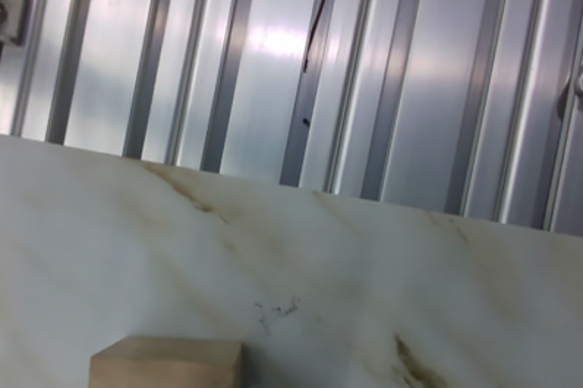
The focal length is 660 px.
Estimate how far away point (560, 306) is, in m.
0.311
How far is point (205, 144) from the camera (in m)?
0.328
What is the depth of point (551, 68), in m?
0.316
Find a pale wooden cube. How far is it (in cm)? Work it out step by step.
Location: (153, 374)
Edge pixels: (90, 382), (239, 382)
Span in pixels = 239 - 90 = 149 px
True span ≈ 6.0 cm
Depth = focal length * true span / span in pixels = 660 * 6.0 / 149 = 26.6 cm
